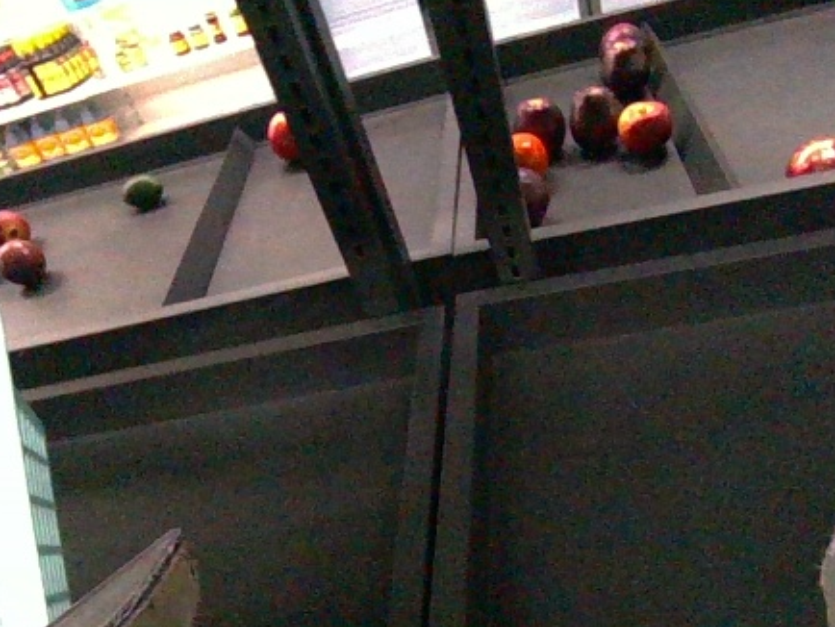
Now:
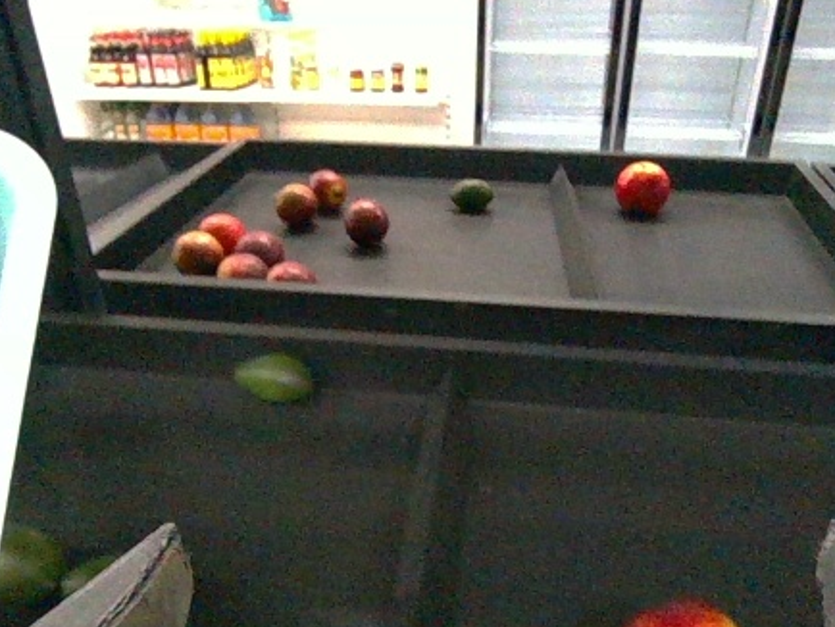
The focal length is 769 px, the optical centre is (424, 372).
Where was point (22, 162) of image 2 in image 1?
out of view
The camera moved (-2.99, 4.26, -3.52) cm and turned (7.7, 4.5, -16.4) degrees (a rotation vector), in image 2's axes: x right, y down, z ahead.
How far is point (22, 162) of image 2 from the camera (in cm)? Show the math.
Same point in image 1: out of view, so can't triangulate
Depth ≈ 35.5 cm
